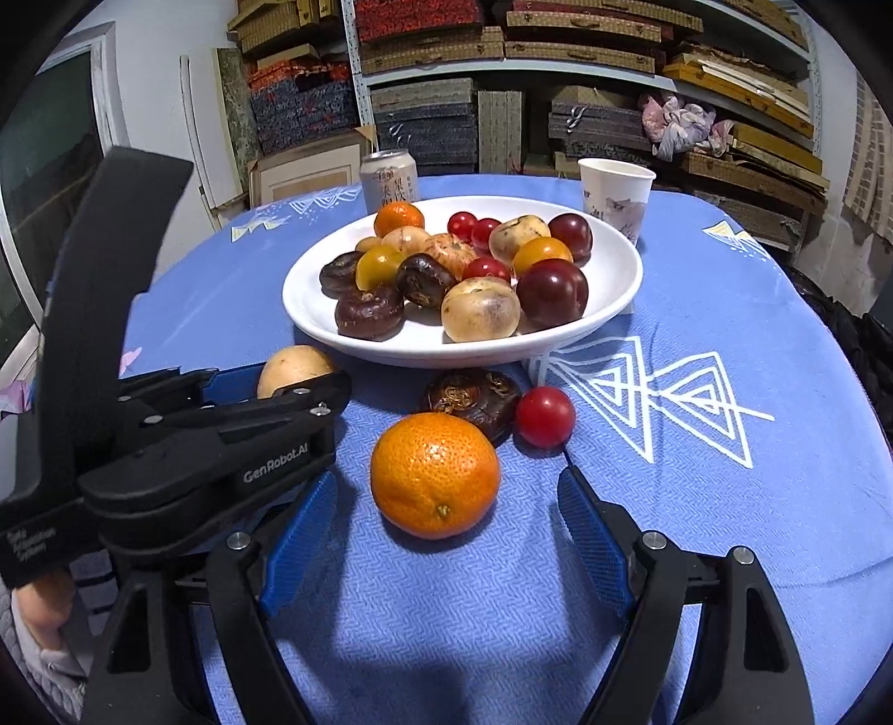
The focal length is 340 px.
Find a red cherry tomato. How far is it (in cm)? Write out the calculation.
Location: (547, 416)
Endpoints: (545, 386), (545, 448)
Size in pixels = 448 - 386 = 62 px
Real size: about 2.7 cm
Depth = focal length * real size / size in pixels = 340 * 2.7 / 62 = 14.8 cm
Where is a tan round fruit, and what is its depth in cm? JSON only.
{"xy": [299, 363], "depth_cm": 16.2}
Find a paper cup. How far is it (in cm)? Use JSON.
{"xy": [615, 187], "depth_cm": 23.1}
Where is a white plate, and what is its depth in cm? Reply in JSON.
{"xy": [612, 272], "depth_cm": 21.4}
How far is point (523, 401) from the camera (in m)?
0.148
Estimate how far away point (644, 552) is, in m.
0.066
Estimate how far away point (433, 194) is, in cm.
42.6
